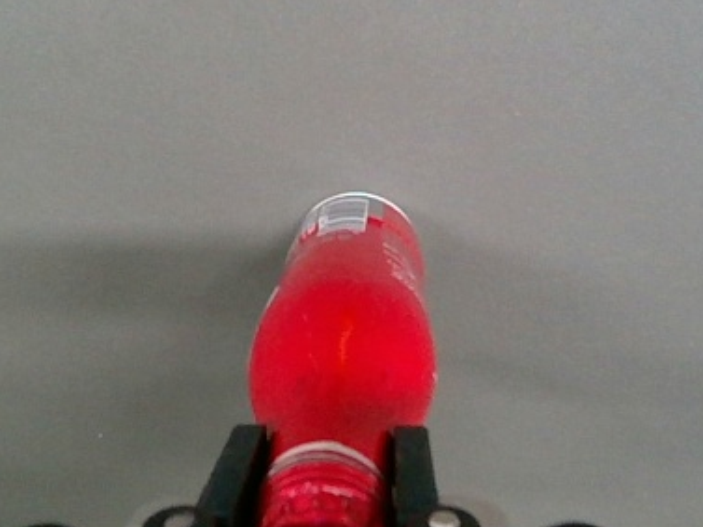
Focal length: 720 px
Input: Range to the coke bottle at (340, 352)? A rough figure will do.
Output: It's about 17 centimetres away.
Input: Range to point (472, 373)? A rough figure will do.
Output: It's about 32 centimetres away.
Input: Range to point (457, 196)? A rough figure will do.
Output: It's about 29 centimetres away.
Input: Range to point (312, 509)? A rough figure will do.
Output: It's about 12 centimetres away.
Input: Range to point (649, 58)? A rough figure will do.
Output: It's about 27 centimetres away.
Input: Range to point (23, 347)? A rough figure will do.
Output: It's about 32 centimetres away.
